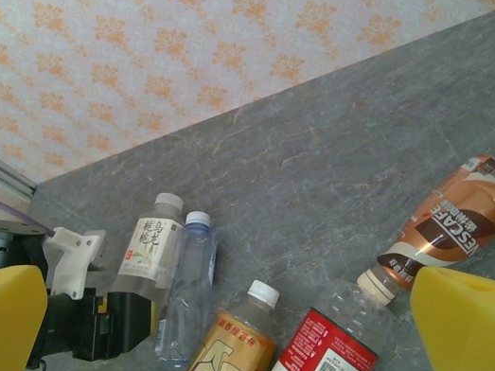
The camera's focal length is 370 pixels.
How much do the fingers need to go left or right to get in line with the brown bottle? Around 19.6 cm right.
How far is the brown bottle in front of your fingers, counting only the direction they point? The brown bottle is 18.3 cm ahead.
